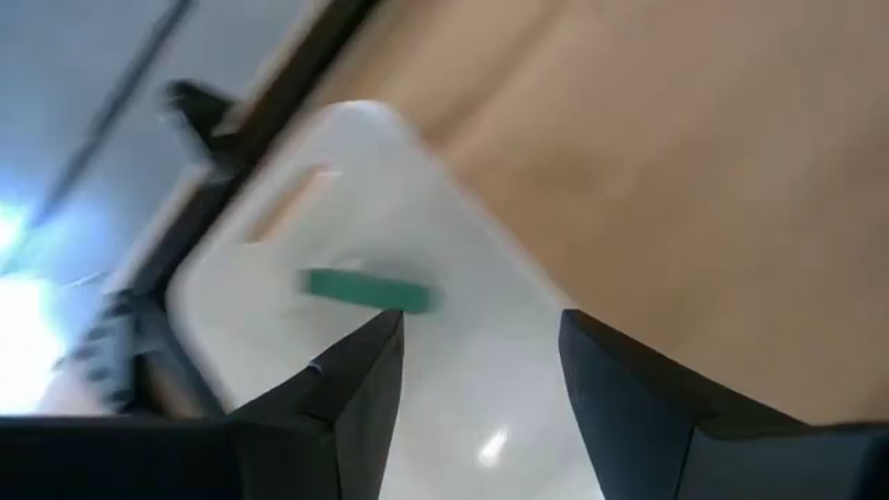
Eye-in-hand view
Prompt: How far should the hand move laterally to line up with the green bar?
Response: Left by 5.2 centimeters

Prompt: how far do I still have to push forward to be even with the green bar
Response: 12.7 centimeters

